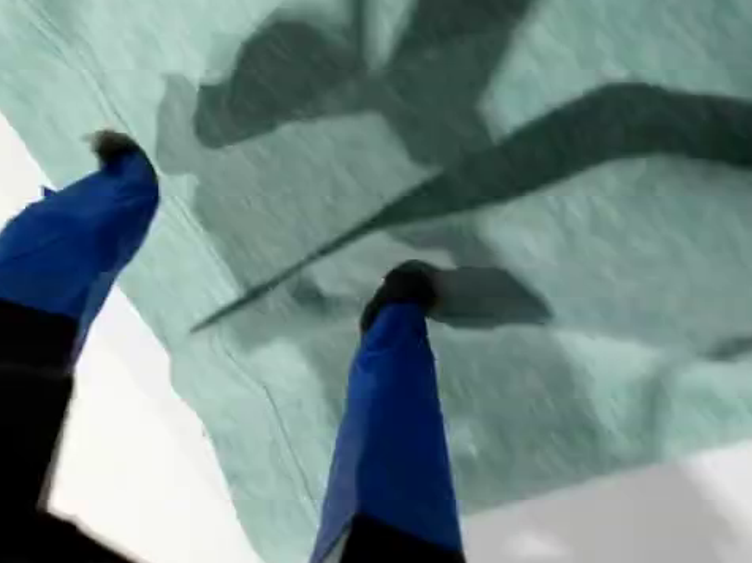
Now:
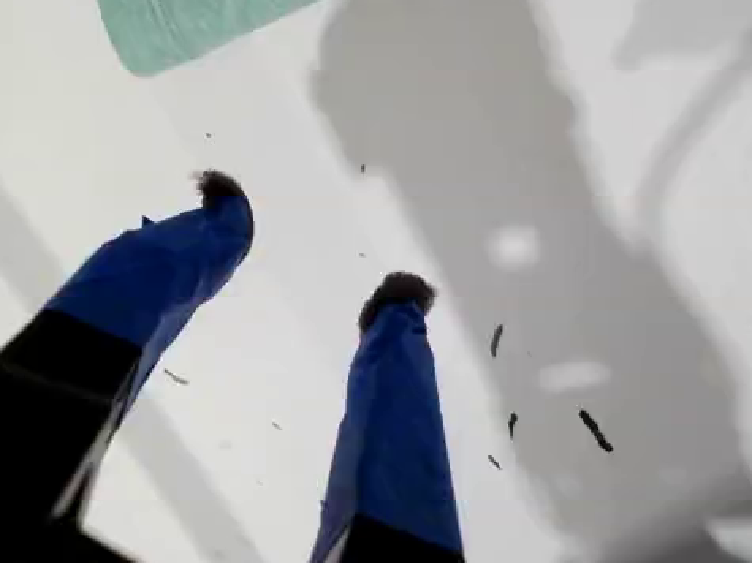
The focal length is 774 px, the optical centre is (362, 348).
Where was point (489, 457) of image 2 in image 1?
out of view
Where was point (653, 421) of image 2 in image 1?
out of view
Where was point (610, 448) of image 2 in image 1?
out of view
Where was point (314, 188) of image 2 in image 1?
[289, 523]
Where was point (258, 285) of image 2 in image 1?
out of view
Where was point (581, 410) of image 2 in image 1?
out of view
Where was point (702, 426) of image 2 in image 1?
out of view
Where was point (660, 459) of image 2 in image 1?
out of view
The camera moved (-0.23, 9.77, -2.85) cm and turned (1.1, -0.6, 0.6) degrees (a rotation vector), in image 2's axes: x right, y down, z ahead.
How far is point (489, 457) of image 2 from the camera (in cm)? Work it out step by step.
In image 1: out of view, so can't triangulate
Estimated depth: about 25.7 cm
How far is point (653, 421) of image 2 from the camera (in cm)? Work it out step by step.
In image 1: out of view, so can't triangulate
Estimated depth: about 22.6 cm
